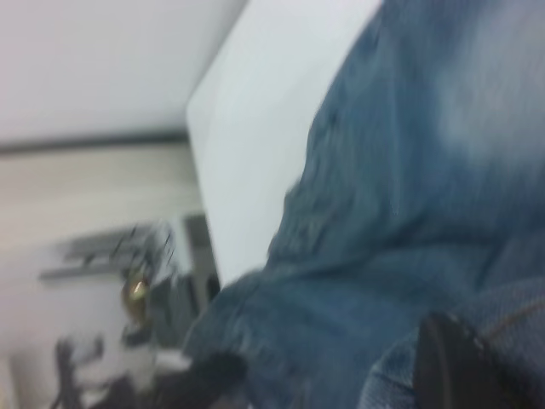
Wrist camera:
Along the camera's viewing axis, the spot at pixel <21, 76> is 28.9 inches out.
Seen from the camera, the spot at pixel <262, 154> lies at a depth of 27.0 inches.
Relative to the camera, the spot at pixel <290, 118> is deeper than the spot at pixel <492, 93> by 10.9 inches.
